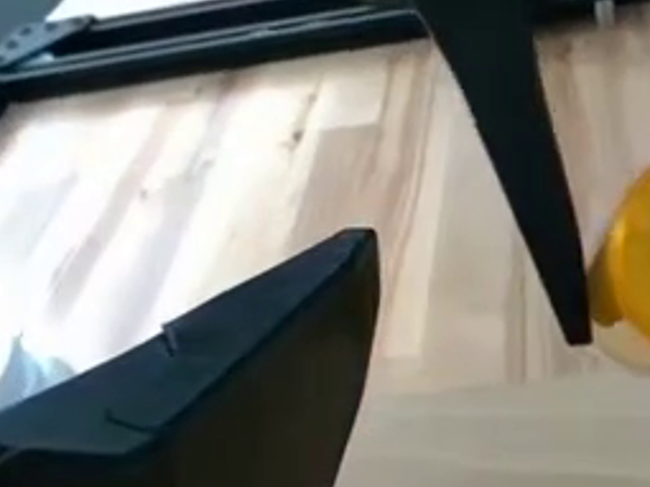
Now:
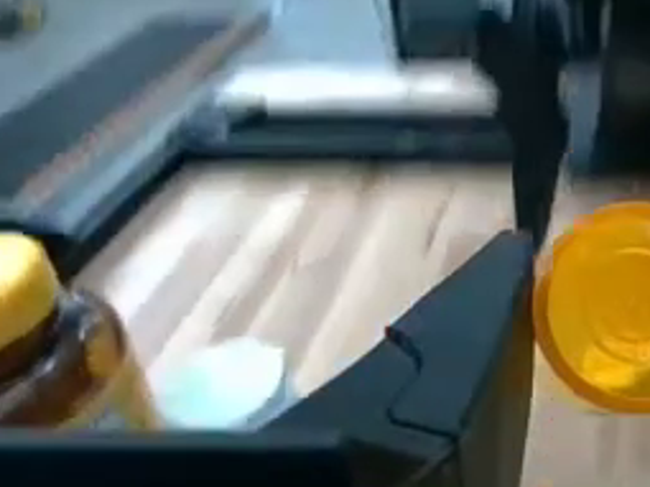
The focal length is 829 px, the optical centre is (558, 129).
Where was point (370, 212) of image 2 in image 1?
[229, 118]
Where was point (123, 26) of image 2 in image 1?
out of view
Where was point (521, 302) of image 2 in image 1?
on the gripper
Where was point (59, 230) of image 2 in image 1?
out of view
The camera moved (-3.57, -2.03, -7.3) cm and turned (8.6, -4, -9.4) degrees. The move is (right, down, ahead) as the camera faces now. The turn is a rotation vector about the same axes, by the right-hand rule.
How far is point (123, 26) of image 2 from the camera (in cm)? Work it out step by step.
Same point in image 1: out of view, so can't triangulate
Depth by eye ≈ 364.0 cm
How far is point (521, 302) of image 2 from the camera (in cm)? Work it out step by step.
Same point in image 1: it moves with the camera, so can't triangulate
Depth by eye ≈ 8.7 cm
